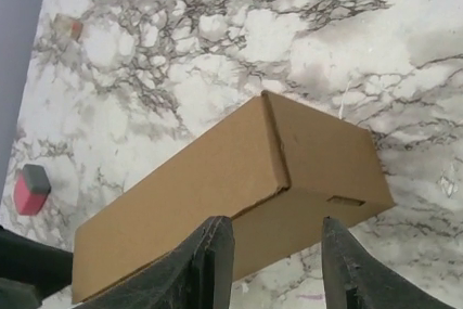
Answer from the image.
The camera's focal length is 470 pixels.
The straight-line distance between the gripper tips and the box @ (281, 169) is 56 mm.
